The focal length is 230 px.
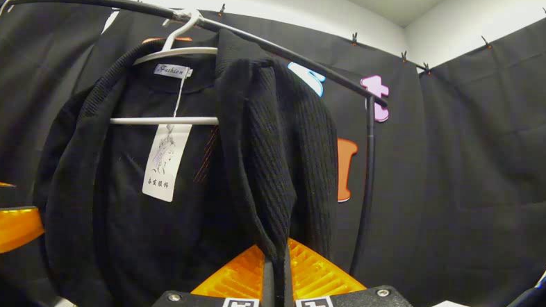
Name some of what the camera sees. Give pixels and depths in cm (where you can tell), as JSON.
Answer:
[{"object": "rail", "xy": [104, 3]}, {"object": "black jacket", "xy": [271, 156], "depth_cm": 13.7}]

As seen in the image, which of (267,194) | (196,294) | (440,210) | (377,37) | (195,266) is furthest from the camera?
(377,37)

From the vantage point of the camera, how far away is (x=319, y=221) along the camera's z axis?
0.496 ft

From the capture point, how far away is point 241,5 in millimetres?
1658

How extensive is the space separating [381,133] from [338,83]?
769mm

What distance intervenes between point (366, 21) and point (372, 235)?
7.954ft

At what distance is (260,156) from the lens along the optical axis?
13.6cm

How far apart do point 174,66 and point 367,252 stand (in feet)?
3.700

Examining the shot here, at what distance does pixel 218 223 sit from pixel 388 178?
1018 millimetres

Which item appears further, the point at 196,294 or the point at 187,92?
the point at 187,92

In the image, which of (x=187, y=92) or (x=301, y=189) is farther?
(x=187, y=92)

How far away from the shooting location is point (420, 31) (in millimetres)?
1854

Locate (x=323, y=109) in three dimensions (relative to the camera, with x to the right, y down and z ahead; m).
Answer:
(0.041, -0.040, 0.173)

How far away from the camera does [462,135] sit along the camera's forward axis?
2.970ft

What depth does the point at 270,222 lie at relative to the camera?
12.7 cm

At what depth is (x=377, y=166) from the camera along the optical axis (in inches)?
39.65

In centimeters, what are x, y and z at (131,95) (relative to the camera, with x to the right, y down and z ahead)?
(-18.1, -8.0, 23.4)

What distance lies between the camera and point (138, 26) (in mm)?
904
